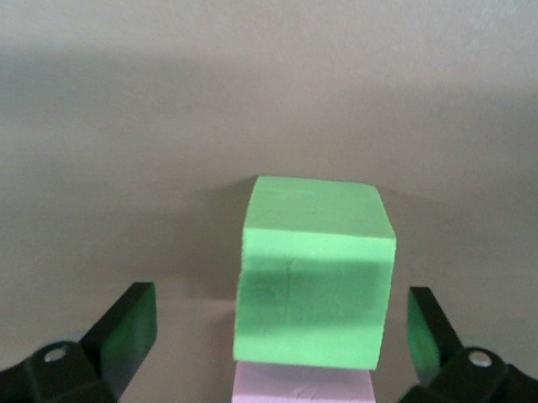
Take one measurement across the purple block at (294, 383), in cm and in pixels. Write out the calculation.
True size ≈ 5.5 cm
Opposite edges: (233, 383), (371, 383)
Size in the image = 371 − 233 = 138 px
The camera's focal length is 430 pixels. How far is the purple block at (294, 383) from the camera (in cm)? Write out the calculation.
Depth = focal length × true size / size in the image = 430 × 5.5 / 138 = 17.1 cm
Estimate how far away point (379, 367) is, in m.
0.243
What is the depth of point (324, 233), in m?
0.149
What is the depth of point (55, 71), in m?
0.194
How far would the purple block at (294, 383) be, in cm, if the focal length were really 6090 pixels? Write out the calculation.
Depth = focal length × true size / size in the image = 6090 × 5.5 / 138 = 242.7 cm
